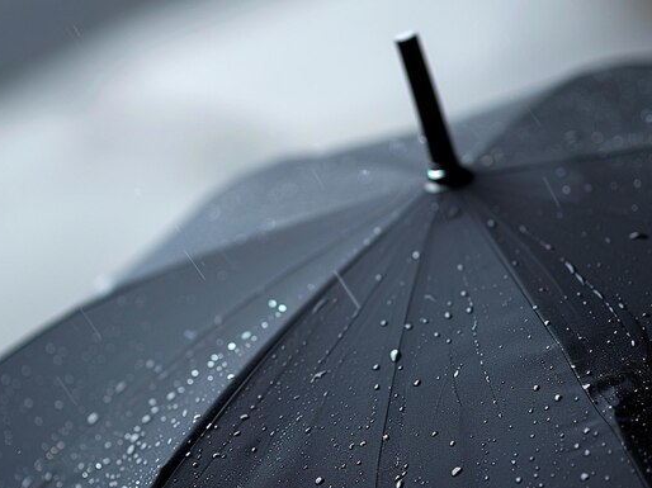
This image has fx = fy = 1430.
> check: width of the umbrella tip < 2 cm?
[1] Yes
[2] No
1
